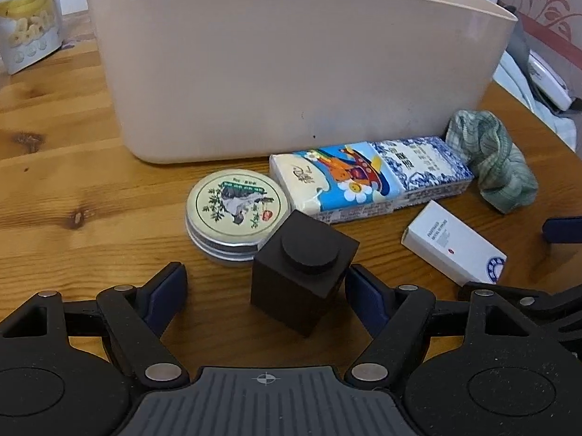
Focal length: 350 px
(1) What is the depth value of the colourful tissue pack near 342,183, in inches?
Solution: around 7.4 inches
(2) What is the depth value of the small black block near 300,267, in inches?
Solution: around 4.8 inches
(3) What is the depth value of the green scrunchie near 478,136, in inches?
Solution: around 8.0 inches
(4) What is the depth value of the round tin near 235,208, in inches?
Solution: around 6.8 inches
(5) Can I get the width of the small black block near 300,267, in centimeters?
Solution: around 3.2 centimeters
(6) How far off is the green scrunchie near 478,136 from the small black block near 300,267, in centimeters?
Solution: around 16.6 centimeters
